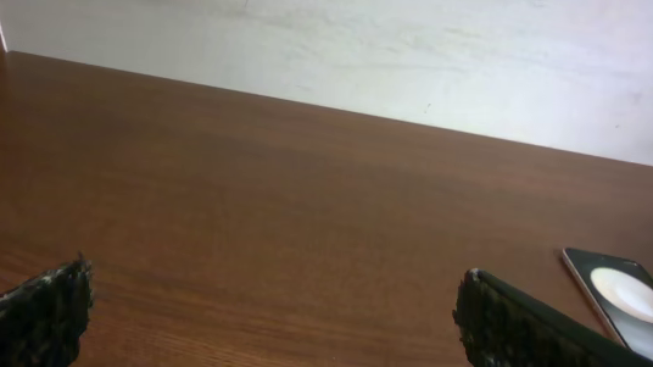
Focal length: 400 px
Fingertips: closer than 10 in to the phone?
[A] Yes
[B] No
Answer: B
